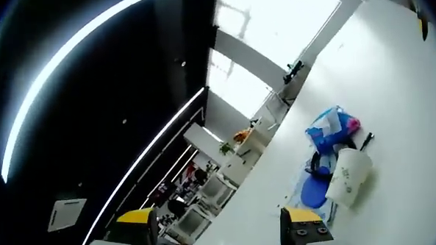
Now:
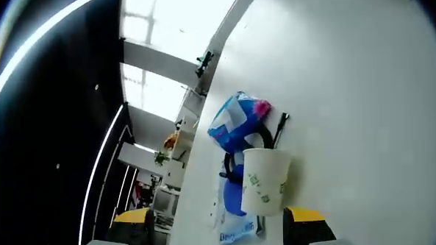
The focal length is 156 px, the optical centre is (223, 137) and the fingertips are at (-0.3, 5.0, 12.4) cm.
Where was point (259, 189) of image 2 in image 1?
[347, 181]
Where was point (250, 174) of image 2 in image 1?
[343, 167]
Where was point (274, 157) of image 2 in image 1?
[363, 160]
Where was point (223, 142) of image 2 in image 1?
[319, 142]
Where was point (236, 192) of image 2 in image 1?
[316, 186]
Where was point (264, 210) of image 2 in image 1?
[345, 199]
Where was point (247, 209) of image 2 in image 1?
[332, 195]
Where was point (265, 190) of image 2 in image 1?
[351, 183]
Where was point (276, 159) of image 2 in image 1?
[364, 161]
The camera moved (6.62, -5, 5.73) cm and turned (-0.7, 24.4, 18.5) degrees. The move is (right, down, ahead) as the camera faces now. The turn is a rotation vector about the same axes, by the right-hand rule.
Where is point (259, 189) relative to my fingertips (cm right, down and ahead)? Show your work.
Match in image 1: (347, 181)
Lens distortion: too large to triangulate
Depth by eye ~ 18.1 cm
Right of the camera ~ 4.5 cm
Down from the camera ~ 6.4 cm
From the fingertips = (right, down, depth) - fingertips = (4.5, 6.4, 18.1) - (-0.3, 5.0, 12.4) = (4.8, 1.4, 5.7) cm
If I closed now, would that point be between the fingertips? no
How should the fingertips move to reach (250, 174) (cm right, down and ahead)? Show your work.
Match in image 1: (343, 167)
Lens distortion: too large to triangulate
Depth by eye ~ 19.5 cm
Right of the camera = (x - centre x) * depth / focal length = (250 - 223) * 19.5 / 156 = 3.4 cm
Down from the camera = (y - centre y) * depth / focal length = (174 - 137) * 19.5 / 156 = 4.6 cm
From the fingertips = (right, down, depth) - fingertips = (3.4, 4.6, 19.5) - (-0.3, 5.0, 12.4) = (3.7, -0.4, 7.1) cm
If I closed now, would that point be between the fingertips? no
